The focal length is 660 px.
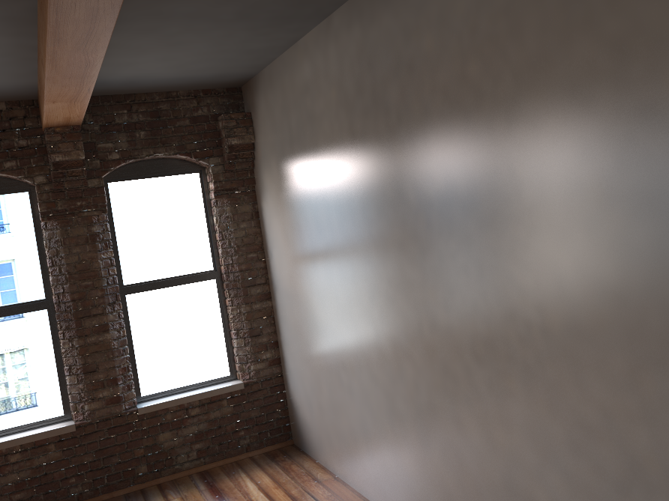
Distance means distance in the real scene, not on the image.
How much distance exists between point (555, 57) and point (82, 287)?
4370 mm

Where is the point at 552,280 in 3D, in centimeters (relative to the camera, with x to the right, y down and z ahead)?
(91, 12, 279)

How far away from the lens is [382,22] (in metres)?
3.68

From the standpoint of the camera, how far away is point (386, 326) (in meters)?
4.22

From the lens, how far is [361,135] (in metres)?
4.12

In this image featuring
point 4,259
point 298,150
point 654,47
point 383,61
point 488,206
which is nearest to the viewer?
point 654,47

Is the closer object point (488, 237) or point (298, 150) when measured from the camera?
point (488, 237)

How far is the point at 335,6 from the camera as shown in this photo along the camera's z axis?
4075mm

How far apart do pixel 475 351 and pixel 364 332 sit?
4.13 feet

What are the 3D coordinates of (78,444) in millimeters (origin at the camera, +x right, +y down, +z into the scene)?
(-2139, 1620, 5584)

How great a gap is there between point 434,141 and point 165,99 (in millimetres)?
3240

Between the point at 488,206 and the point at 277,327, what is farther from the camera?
the point at 277,327

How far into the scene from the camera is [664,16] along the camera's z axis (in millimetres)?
2118

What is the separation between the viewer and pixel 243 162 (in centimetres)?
607

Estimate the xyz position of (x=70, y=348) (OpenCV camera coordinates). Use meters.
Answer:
(-2.21, 0.82, 5.58)

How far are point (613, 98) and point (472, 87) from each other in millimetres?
822

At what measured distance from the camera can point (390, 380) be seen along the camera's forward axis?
4296 millimetres

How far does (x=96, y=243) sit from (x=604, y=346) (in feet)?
14.3

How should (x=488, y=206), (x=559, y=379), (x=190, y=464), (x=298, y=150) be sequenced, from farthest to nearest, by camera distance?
(x=190, y=464)
(x=298, y=150)
(x=488, y=206)
(x=559, y=379)

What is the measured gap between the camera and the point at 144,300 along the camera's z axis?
5960mm

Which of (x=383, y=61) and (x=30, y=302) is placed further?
(x=30, y=302)

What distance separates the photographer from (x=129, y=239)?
5.93 metres

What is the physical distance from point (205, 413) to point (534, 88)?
14.5ft
